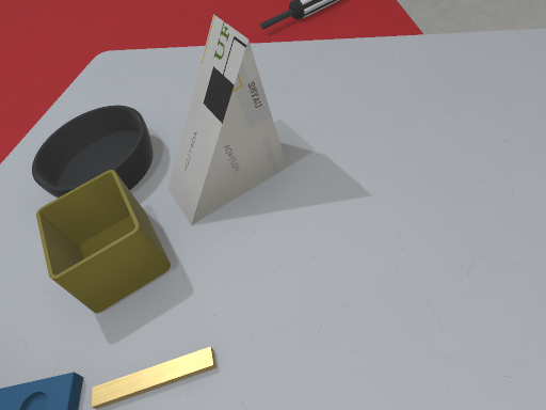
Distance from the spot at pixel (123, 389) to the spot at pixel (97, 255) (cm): 7.8 cm
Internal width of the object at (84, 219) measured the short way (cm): 5.5 cm
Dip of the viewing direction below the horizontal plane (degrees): 49 deg
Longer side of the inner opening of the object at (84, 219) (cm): 6.5 cm
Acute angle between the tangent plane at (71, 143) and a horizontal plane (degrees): 77 deg
